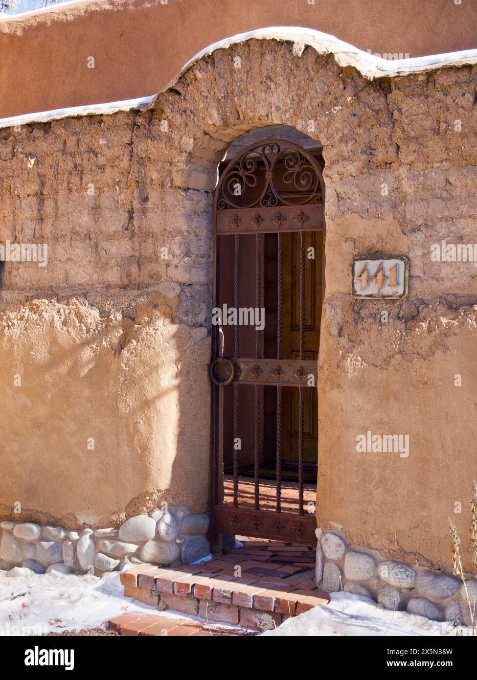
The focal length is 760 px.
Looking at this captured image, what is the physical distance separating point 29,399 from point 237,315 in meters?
1.63

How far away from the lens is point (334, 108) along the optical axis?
13.1 feet

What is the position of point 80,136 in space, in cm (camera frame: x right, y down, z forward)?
(-100, -129, 483)

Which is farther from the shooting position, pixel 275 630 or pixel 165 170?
pixel 165 170

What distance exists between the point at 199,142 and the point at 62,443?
2.07m

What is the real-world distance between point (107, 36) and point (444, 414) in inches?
148

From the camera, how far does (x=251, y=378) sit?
14.9 ft

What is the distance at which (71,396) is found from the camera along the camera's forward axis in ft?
15.8

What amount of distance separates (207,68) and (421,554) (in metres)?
2.90

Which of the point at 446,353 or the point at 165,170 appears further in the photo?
the point at 165,170

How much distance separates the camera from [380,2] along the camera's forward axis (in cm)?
482

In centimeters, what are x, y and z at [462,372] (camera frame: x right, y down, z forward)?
(108, 15, 368)

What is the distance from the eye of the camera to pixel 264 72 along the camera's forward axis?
13.9 ft

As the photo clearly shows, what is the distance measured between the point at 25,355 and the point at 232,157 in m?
2.45

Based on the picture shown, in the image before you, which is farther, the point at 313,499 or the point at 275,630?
the point at 313,499

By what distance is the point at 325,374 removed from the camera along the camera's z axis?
4.07m

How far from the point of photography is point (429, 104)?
12.4ft

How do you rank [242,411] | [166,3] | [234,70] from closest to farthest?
1. [234,70]
2. [166,3]
3. [242,411]

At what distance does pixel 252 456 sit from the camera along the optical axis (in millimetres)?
7020

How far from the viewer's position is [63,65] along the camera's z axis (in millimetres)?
5746

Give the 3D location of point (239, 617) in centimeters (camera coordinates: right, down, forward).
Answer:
(1, 145, 399)

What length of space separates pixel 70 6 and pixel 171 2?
0.84 metres

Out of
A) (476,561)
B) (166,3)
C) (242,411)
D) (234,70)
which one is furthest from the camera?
(242,411)
